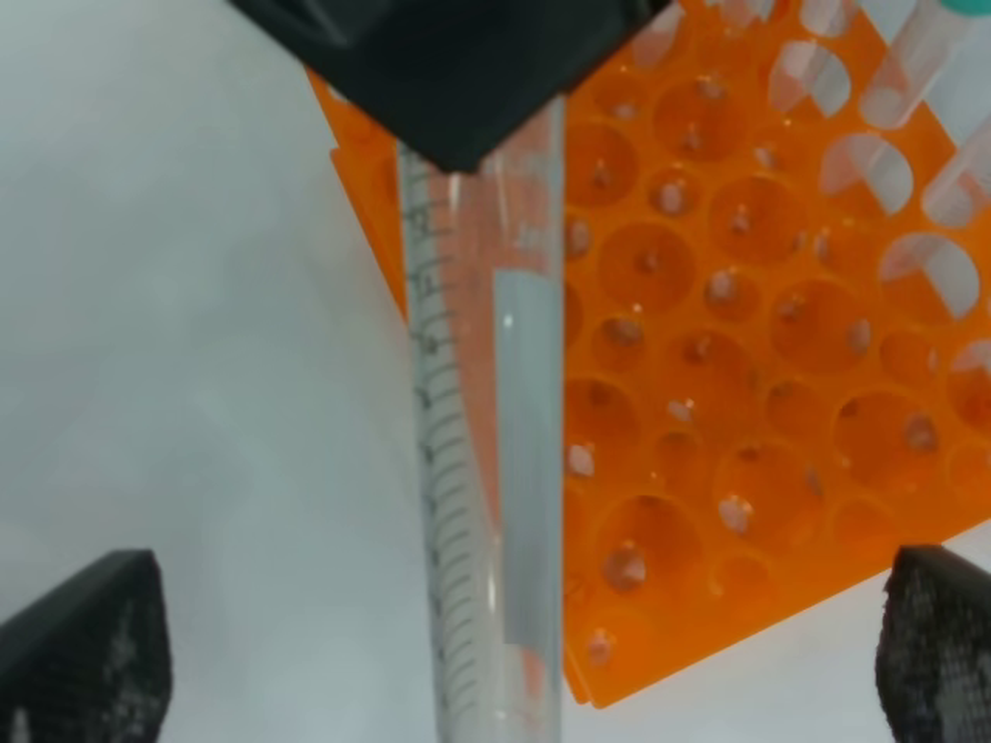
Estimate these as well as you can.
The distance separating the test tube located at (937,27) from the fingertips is 21.3 centimetres.
